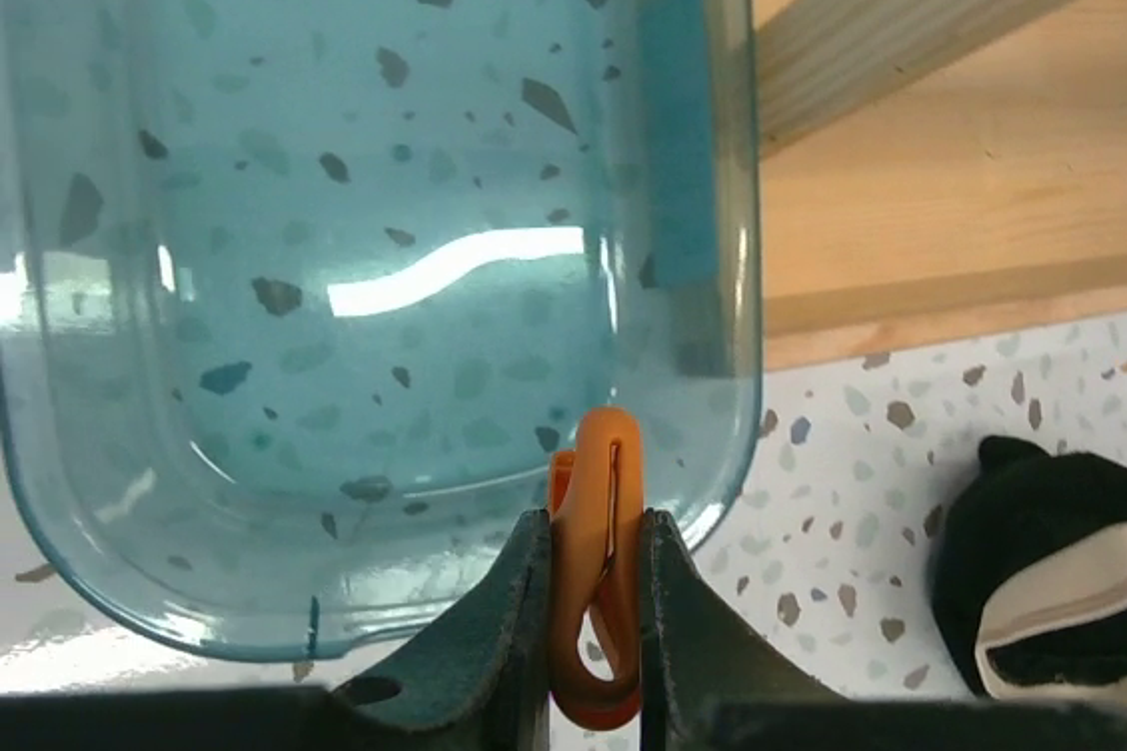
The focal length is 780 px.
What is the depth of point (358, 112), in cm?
32.7
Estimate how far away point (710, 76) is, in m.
0.31
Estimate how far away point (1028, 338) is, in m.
0.50
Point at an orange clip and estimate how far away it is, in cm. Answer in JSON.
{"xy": [596, 478], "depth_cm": 14.5}
